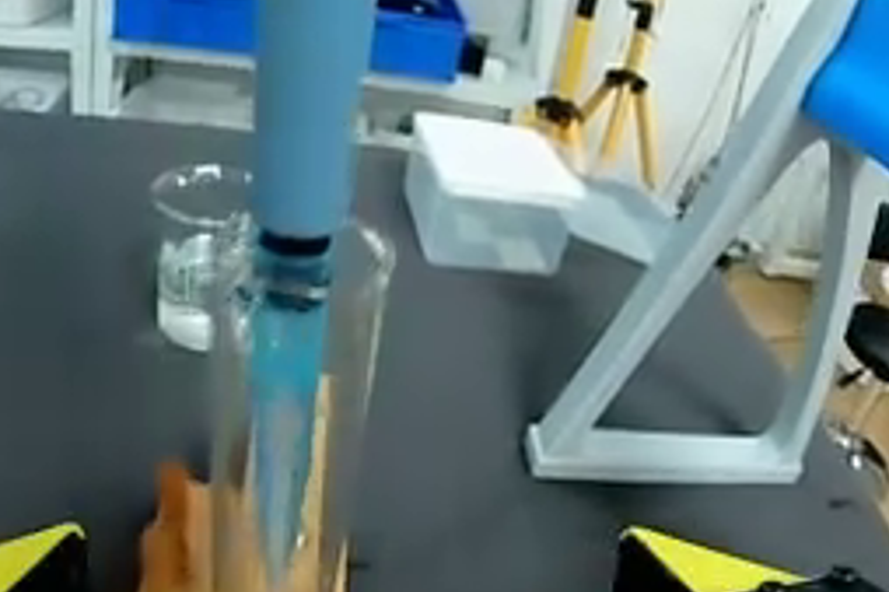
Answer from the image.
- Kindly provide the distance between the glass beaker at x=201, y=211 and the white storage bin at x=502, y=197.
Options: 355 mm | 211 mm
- 211 mm
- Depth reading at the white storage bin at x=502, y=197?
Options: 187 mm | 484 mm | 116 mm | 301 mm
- 484 mm
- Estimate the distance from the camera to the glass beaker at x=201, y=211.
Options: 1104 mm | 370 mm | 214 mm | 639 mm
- 370 mm
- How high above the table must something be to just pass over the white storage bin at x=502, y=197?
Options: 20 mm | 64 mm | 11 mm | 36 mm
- 64 mm
